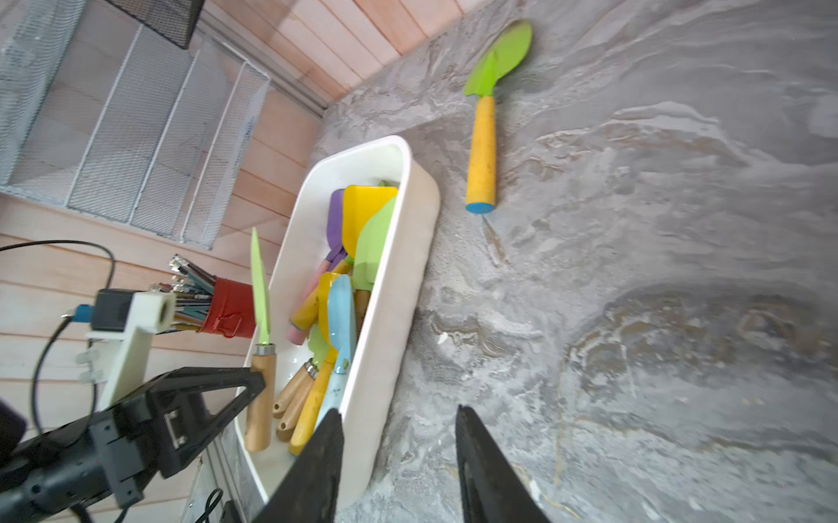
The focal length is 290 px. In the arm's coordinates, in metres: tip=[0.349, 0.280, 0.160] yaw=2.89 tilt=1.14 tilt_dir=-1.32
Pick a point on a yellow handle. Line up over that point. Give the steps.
Yellow handle: at (484, 144)
Where the gripper would land: (568, 420)
Error right in the picture ≈ -0.011 m
Error up in the picture ≈ 0.204 m
Picture right, in the arm's axes = (cos(yaw), sin(yaw)) = (cos(2.89), sin(2.89)) = (-0.969, 0.249)
Picture up, in the arm's axes = (-sin(yaw), cos(yaw)) = (-0.249, -0.969)
Move = error right * picture right + error up * picture up = -0.011 * (-0.969, 0.249) + 0.204 * (-0.249, -0.969) = (-0.040, -0.200) m
Target = tip + move = (0.349, 0.280) + (-0.040, -0.200) = (0.309, 0.080) m
Distance to move = sqrt((-0.040)^2 + (-0.200)^2) = 0.204 m
Lined up before the move (within 0.02 m)? 0.204 >= 0.02, so no
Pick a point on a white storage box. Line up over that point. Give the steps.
White storage box: at (379, 160)
Where the gripper would land: (568, 420)
Error right in the picture ≈ -0.125 m
Error up in the picture ≈ 0.245 m
Picture right, in the arm's axes = (cos(yaw), sin(yaw)) = (cos(2.89), sin(2.89)) = (-0.969, 0.249)
Picture up, in the arm's axes = (-sin(yaw), cos(yaw)) = (-0.249, -0.969)
Move = error right * picture right + error up * picture up = -0.125 * (-0.969, 0.249) + 0.245 * (-0.249, -0.969) = (0.060, -0.269) m
Target = tip + move = (0.349, 0.280) + (0.060, -0.269) = (0.409, 0.011) m
Distance to move = sqrt(0.060^2 + (-0.269)^2) = 0.276 m
Lined up before the move (within 0.02 m)? 0.276 >= 0.02, so no
